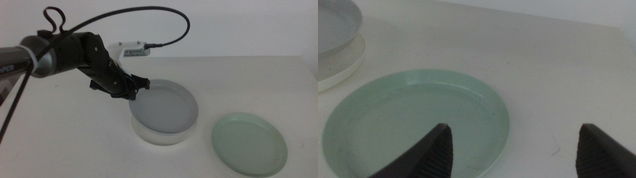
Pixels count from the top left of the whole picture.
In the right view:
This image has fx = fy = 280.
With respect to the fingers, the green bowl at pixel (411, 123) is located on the left.
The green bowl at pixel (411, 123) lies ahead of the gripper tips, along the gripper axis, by 0.173 m.
